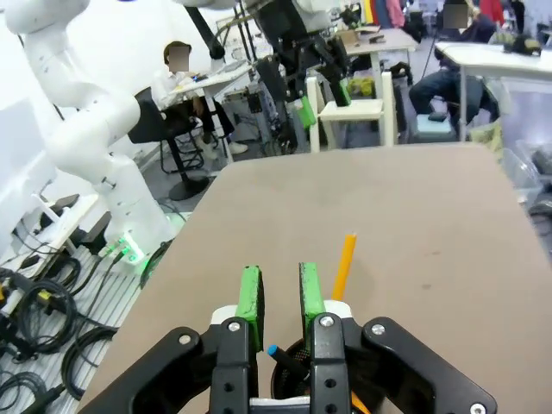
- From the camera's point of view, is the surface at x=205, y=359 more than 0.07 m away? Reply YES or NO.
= YES
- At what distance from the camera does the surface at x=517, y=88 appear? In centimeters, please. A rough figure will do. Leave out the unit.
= 268
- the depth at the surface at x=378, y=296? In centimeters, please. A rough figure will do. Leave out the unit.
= 34
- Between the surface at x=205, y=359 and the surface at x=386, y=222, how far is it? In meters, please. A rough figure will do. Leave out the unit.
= 0.40
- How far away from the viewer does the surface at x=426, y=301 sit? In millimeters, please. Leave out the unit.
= 319
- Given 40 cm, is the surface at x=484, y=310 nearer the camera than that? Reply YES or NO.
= YES
